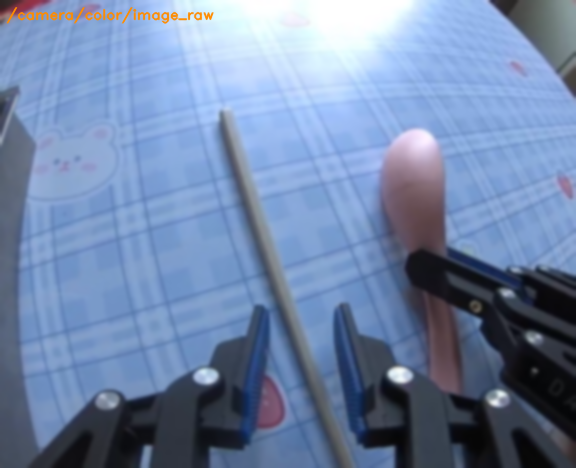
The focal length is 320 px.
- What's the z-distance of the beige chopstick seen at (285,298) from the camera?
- About 13 centimeters
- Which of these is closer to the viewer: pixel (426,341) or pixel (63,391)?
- Pixel (63,391)
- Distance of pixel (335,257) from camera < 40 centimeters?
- Yes
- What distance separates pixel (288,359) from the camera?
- About 13 centimeters
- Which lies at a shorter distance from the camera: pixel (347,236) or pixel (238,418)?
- Pixel (238,418)
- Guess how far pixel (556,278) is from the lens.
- About 12 centimeters
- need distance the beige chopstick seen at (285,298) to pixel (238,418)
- About 7 centimeters
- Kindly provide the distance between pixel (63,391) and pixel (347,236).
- About 15 centimeters
